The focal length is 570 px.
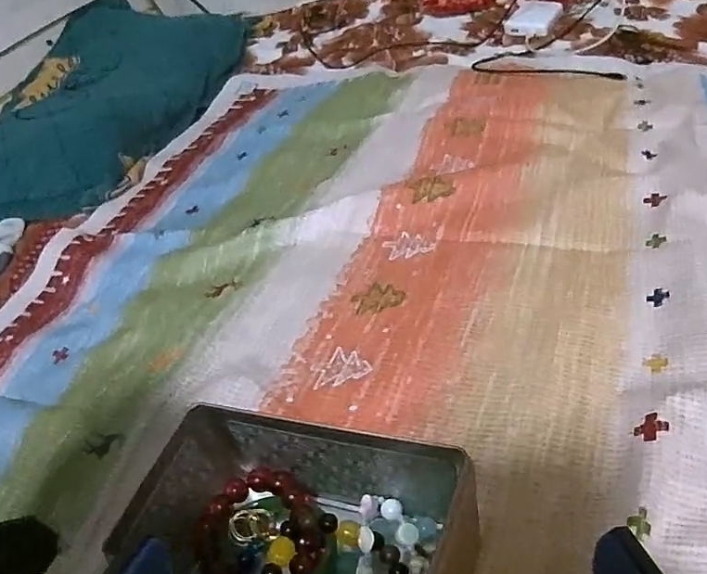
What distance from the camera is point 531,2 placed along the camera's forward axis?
2.898 feet

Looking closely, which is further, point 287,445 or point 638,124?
point 638,124

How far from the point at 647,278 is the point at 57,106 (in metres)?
0.87

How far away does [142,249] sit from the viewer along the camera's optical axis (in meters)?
0.56

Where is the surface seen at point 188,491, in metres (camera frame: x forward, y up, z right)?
(0.263, -0.099, -0.084)

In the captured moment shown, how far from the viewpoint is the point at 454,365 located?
0.34 meters

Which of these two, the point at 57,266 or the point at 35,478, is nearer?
the point at 35,478

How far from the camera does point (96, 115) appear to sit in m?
0.77

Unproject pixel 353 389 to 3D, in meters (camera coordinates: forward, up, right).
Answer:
(0.341, -0.061, 0.000)

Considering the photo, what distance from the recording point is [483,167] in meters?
0.52

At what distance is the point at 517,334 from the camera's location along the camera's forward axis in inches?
13.65

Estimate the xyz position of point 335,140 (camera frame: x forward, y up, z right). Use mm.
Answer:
(648, 171, -22)

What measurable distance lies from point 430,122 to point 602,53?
12.39 inches

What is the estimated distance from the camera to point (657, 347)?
307 mm

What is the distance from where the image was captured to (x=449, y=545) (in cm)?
18.9

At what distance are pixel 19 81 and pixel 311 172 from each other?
74.6 cm

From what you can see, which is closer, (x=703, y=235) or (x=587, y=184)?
(x=703, y=235)

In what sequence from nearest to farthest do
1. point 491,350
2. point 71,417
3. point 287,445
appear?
point 287,445 < point 491,350 < point 71,417

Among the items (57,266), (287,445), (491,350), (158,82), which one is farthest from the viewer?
(158,82)

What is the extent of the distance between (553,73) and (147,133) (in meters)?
0.56

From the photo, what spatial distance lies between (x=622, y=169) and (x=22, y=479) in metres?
0.56

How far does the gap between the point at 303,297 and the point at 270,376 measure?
82 mm

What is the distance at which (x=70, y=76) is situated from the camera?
89.3 centimetres
